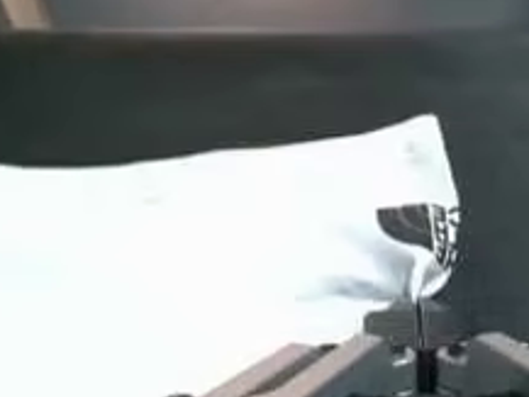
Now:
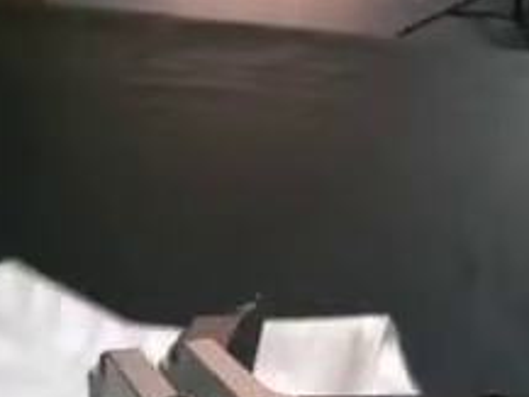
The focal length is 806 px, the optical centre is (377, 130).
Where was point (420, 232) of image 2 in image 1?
out of view
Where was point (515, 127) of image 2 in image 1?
out of view
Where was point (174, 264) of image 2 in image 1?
out of view
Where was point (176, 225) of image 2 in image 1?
out of view
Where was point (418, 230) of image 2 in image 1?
out of view
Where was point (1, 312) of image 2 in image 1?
out of view
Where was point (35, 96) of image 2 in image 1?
out of view
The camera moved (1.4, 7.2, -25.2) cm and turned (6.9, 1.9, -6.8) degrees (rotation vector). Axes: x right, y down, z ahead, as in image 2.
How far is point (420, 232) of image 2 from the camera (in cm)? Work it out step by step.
In image 1: out of view, so can't triangulate
Depth by eye: about 40.4 cm
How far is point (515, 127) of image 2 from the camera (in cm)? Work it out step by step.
In image 1: out of view, so can't triangulate
Depth by eye: about 49.4 cm
